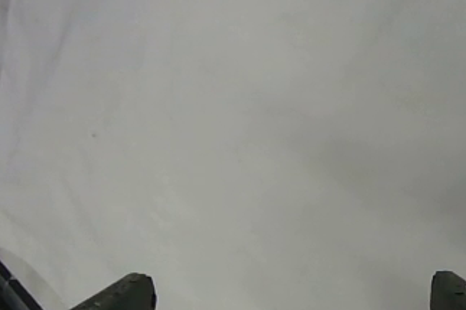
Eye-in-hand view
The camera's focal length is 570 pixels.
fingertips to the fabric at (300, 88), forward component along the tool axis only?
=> 109 millimeters.
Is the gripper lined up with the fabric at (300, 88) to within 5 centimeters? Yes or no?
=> Yes.
